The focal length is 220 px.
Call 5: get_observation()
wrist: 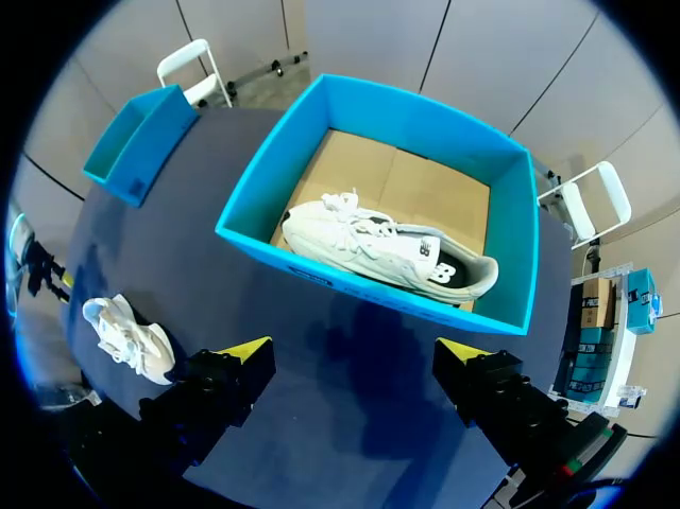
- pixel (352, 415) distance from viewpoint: 293 millimeters.
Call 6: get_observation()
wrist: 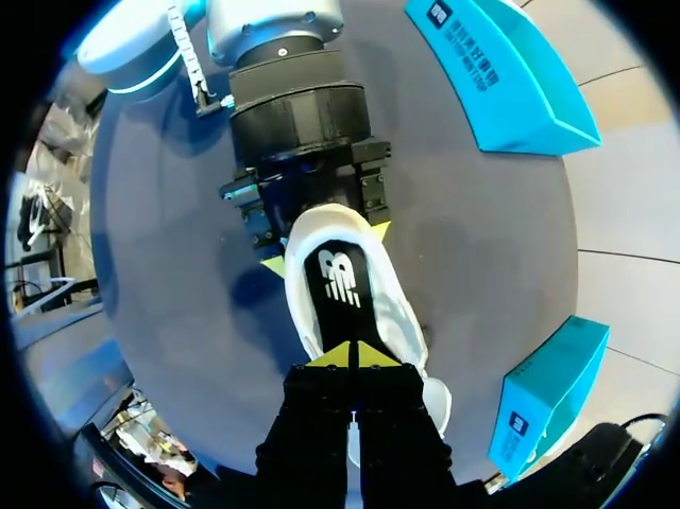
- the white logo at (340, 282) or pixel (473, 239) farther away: Pixel (473, 239).
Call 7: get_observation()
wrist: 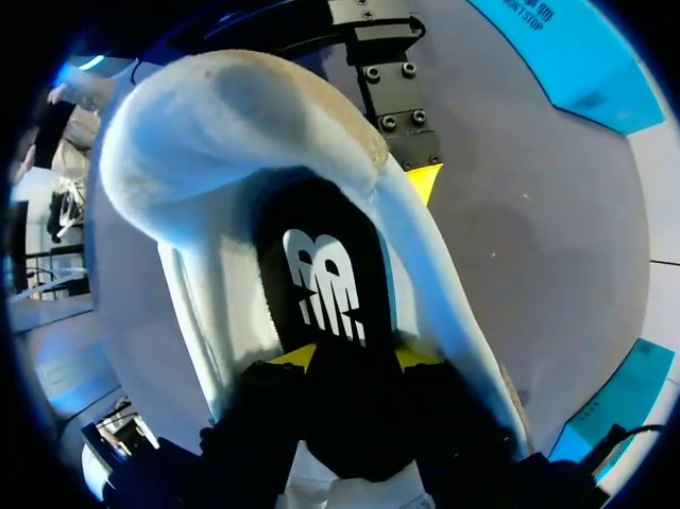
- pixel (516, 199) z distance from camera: 127 millimeters.
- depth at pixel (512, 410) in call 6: 290 millimeters.
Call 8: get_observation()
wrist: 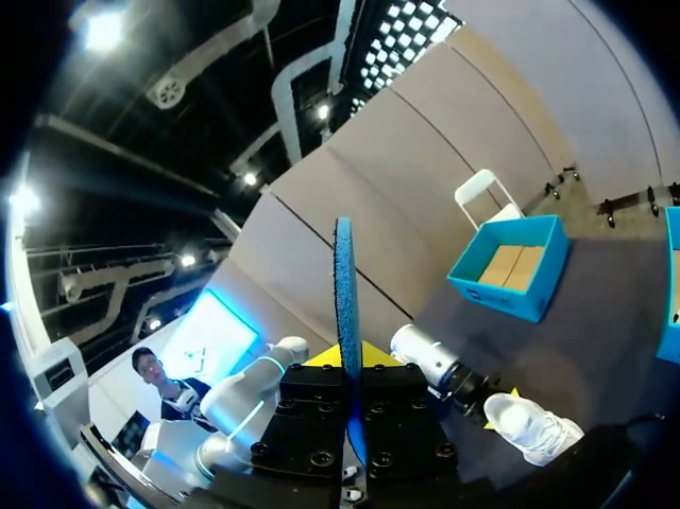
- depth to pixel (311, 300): 1901 millimeters.
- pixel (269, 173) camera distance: 5694 millimeters.
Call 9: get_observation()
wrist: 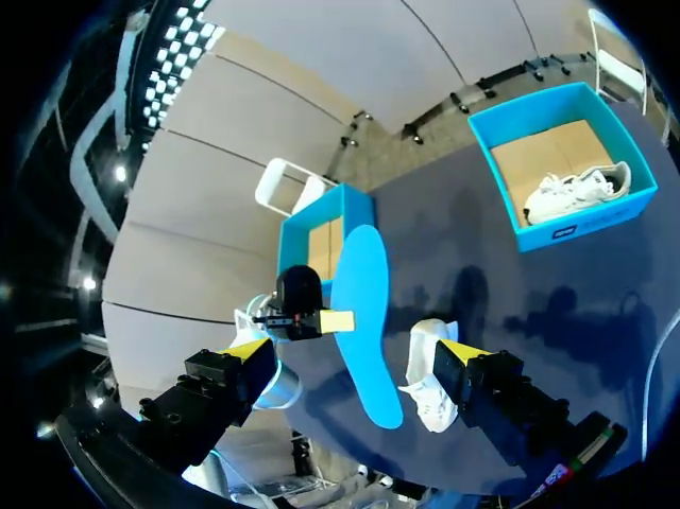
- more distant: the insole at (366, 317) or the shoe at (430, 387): The shoe.
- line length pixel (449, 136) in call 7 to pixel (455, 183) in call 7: 35 millimeters.
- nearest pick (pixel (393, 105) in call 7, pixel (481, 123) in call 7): Pixel (393, 105) in call 7.
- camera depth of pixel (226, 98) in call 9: 1334 millimeters.
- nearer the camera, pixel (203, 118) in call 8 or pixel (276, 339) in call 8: Pixel (276, 339) in call 8.
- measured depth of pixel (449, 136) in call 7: 126 millimeters.
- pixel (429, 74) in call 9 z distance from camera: 1139 millimeters.
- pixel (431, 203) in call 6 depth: 259 millimeters.
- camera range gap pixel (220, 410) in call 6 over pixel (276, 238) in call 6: 56 millimeters.
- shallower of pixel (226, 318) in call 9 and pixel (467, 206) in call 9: Pixel (467, 206) in call 9.
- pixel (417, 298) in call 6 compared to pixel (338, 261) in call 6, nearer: Pixel (338, 261) in call 6.
